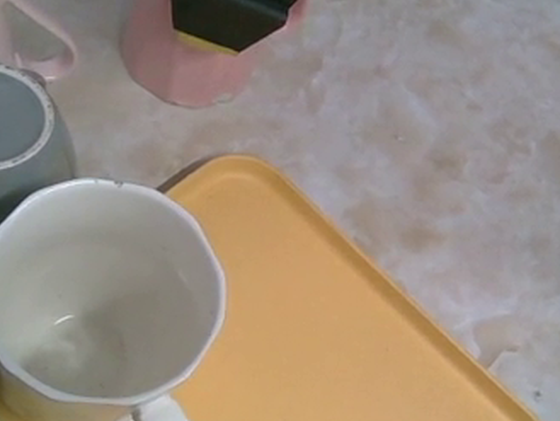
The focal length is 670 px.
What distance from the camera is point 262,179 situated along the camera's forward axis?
406 millimetres

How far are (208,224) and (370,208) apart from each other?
0.360 ft

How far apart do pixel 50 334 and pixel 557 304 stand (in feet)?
1.048

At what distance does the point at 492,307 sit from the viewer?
422 millimetres

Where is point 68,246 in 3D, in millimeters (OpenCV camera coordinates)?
(-81, 14, 262)

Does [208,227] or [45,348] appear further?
[208,227]

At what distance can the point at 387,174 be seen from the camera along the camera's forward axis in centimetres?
44.8

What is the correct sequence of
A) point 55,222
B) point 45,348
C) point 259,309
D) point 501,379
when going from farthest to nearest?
point 501,379 > point 259,309 > point 45,348 > point 55,222

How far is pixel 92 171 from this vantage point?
1.251ft

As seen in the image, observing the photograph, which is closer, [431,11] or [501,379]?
[501,379]

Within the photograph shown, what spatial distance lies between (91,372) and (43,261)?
0.082 meters

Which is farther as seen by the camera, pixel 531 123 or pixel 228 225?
pixel 531 123

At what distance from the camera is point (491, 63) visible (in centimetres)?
54.0

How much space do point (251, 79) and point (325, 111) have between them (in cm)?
5.5

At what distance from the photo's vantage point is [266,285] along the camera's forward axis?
0.375 metres

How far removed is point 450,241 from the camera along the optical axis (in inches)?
17.22

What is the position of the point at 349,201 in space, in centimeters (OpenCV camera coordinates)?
(4.5, -0.5, 42.7)

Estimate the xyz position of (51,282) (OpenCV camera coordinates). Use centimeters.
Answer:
(-9.2, 2.9, 27.5)

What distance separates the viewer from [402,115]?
1.574 feet

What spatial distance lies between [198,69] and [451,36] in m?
0.241

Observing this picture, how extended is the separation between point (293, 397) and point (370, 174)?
163 millimetres

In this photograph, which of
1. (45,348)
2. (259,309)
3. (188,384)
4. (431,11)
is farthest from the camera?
(431,11)

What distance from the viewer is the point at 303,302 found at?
37.7 cm
